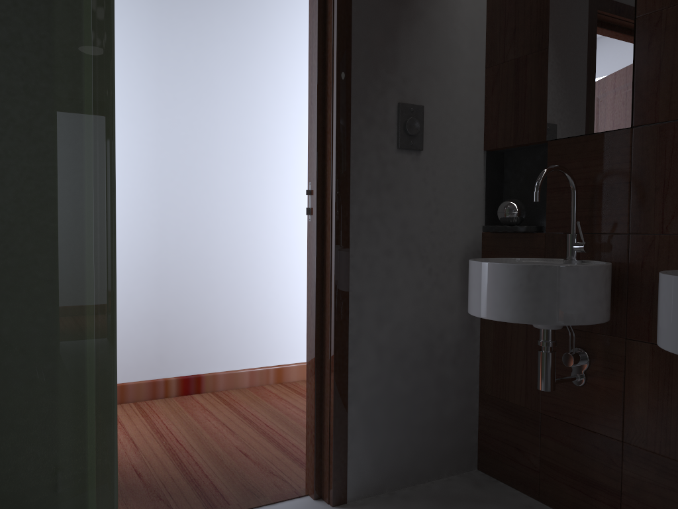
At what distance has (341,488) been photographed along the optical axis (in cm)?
204

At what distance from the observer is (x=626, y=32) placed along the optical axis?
1.76 metres

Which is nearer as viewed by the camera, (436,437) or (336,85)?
(336,85)

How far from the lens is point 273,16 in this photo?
3532mm

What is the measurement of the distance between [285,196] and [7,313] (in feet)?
9.16

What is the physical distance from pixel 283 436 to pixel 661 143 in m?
1.94

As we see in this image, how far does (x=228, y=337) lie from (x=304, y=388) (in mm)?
550

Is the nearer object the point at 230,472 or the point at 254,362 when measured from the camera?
the point at 230,472

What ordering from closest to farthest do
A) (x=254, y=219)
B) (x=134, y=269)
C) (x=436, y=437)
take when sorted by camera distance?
1. (x=436, y=437)
2. (x=134, y=269)
3. (x=254, y=219)

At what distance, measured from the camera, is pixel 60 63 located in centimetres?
89

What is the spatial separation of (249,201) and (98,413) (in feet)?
8.65

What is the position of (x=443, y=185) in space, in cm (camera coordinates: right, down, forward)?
(39, -26, 221)

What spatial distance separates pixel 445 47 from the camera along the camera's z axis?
86.2 inches

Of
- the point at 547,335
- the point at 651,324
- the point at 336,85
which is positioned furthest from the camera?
the point at 336,85

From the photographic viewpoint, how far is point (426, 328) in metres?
2.20

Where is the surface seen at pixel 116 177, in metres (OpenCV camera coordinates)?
(-1.19, -0.41, 3.13)

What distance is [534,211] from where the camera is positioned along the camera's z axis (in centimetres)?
223

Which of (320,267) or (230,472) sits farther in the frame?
(230,472)

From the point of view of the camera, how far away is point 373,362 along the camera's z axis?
2.09m

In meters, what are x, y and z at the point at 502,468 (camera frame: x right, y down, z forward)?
(0.62, 0.82, 2.23)

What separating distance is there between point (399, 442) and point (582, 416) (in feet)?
2.11

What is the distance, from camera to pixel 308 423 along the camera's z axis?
83.0 inches

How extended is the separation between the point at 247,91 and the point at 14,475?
2.89 meters
